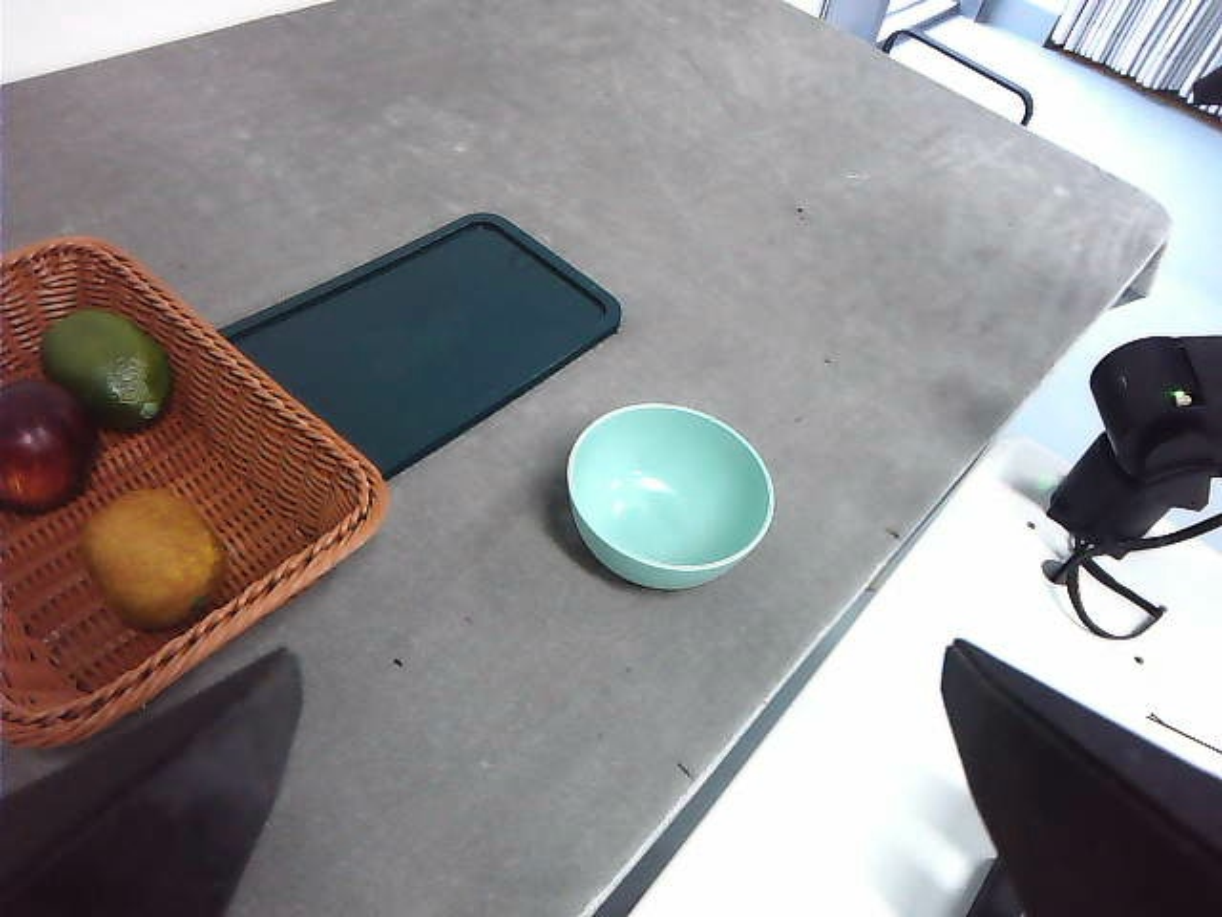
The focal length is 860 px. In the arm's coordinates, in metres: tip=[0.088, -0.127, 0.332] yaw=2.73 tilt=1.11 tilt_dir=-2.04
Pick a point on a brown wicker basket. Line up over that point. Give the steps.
Brown wicker basket: pixel (289, 480)
Spot straight below the gripper: below the picture
Error right in the picture ≈ -0.156 m
Error up in the picture ≈ 0.254 m
Picture right, in the arm's axes = (cos(yaw), sin(yaw)) = (cos(2.73), sin(2.73)) = (-0.916, 0.400)
Picture up, in the arm's axes = (-sin(yaw), cos(yaw)) = (-0.400, -0.916)
Move = error right × picture right + error up × picture up = -0.156 × (-0.916, 0.400) + 0.254 × (-0.400, -0.916) = (0.041, -0.295) m
New position = tip + move = (0.088, -0.127) + (0.041, -0.295) = (0.129, -0.422) m
Distance to move = √(0.041² + (-0.295)²) = 0.298 m
Lined up to begin with (within 0.02 m)? 0.298 ≥ 0.02, so no
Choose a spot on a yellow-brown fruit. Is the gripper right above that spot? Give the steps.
Yellow-brown fruit: pixel (155, 554)
Spot straight below the gripper: below the picture
Error right in the picture ≈ -0.195 m
Error up in the picture ≈ 0.183 m
Picture right, in the arm's axes = (cos(yaw), sin(yaw)) = (cos(2.73), sin(2.73)) = (-0.916, 0.400)
Picture up, in the arm's axes = (-sin(yaw), cos(yaw)) = (-0.400, -0.916)
Move = error right × picture right + error up × picture up = -0.195 × (-0.916, 0.400) + 0.183 × (-0.400, -0.916) = (0.105, -0.246) m
New position = tip + move = (0.088, -0.127) + (0.105, -0.246) = (0.193, -0.373) m
Distance to move = √(0.105² + (-0.246)²) = 0.267 m
Lined up (within 0.02 m)? 0.267 ≥ 0.02, so no
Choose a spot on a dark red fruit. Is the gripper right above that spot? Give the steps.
Dark red fruit: pixel (39, 446)
Spot straight below the gripper: below the picture
Error right in the picture ≈ -0.267 m
Error up in the picture ≈ 0.237 m
Picture right, in the arm's axes = (cos(yaw), sin(yaw)) = (cos(2.73), sin(2.73)) = (-0.916, 0.400)
Picture up, in the arm's axes = (-sin(yaw), cos(yaw)) = (-0.400, -0.916)
Move = error right × picture right + error up × picture up = -0.267 × (-0.916, 0.400) + 0.237 × (-0.400, -0.916) = (0.150, -0.324) m
New position = tip + move = (0.088, -0.127) + (0.150, -0.324) = (0.238, -0.451) m
Distance to move = √(0.150² + (-0.324)²) = 0.357 m
Lined up (within 0.02 m)? 0.357 ≥ 0.02, so no
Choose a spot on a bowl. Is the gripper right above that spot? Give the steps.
Bowl: pixel (669, 493)
Spot straight below the gripper: below the picture
Error right in the picture ≈ 0.061 m
Error up in the picture ≈ 0.291 m
Picture right, in the arm's axes = (cos(yaw), sin(yaw)) = (cos(2.73), sin(2.73)) = (-0.916, 0.400)
Picture up, in the arm's axes = (-sin(yaw), cos(yaw)) = (-0.400, -0.916)
Move = error right × picture right + error up × picture up = 0.061 × (-0.916, 0.400) + 0.291 × (-0.400, -0.916) = (-0.172, -0.242) m
New position = tip + move = (0.088, -0.127) + (-0.172, -0.242) = (-0.084, -0.369) m
Distance to move = √((-0.172)² + (-0.242)²) = 0.297 m
Lined up (within 0.02 m)? 0.297 ≥ 0.02, so no
